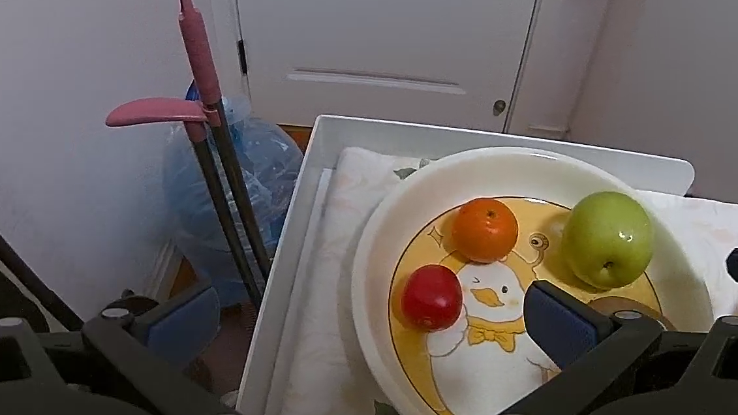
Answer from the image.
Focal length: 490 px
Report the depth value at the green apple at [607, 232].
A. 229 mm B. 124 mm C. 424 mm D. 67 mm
A
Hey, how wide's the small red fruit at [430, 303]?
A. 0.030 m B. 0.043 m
A
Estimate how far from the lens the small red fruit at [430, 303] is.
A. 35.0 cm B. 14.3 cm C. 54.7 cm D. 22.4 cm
D
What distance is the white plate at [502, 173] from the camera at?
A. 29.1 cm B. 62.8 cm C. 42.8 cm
A
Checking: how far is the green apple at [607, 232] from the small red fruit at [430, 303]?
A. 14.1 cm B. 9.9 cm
B
